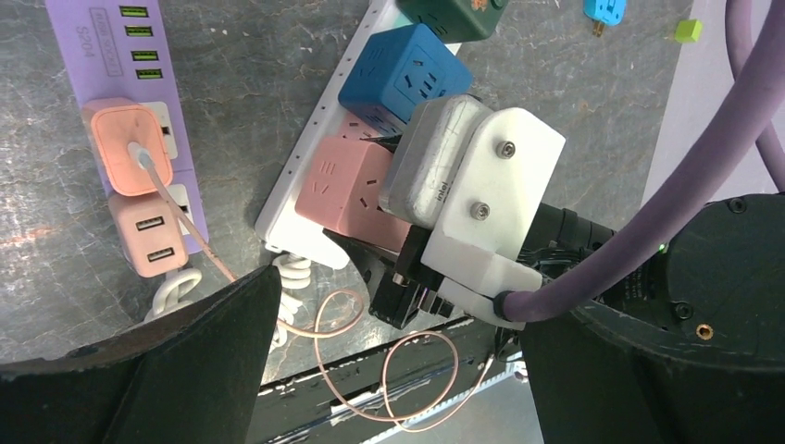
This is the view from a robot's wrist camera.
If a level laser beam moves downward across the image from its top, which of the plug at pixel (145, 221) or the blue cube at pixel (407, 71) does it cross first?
The blue cube.

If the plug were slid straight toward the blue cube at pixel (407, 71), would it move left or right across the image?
Right.

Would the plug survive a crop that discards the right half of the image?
Yes.

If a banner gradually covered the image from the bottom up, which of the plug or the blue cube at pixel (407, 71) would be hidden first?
The plug.

